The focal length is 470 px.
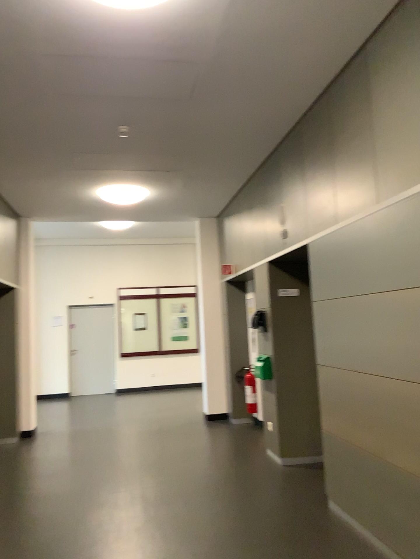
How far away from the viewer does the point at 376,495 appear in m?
2.82

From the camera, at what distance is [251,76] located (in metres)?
3.17

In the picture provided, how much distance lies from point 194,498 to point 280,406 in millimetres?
1355

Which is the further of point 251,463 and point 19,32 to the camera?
point 251,463

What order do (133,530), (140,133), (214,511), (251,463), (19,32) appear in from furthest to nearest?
1. (251,463)
2. (140,133)
3. (214,511)
4. (133,530)
5. (19,32)

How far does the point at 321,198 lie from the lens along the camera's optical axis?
3.50 metres

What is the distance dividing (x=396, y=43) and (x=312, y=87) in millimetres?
879

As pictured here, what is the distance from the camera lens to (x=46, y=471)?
465 centimetres

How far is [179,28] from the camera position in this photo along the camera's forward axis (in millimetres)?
2629

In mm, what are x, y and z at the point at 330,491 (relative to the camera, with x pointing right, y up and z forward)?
(893, -1599, 3490)

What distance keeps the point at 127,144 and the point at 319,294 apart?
215 cm

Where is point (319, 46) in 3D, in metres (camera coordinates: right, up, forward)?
(0.67, 1.43, 2.87)

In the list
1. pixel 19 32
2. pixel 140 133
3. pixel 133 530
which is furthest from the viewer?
pixel 140 133

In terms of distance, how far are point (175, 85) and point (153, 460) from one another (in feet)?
11.9

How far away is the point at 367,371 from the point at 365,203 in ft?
3.43

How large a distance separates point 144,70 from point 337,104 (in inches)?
52.0

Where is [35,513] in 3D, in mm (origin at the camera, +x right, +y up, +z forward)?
(-1387, -1858, 3680)

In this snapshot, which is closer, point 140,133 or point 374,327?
point 374,327

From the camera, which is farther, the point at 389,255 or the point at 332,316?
the point at 332,316

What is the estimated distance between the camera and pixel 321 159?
3.47 m

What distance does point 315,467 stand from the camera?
14.7 feet

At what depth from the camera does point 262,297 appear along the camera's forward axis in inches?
193

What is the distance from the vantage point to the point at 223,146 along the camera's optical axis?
4.35 m
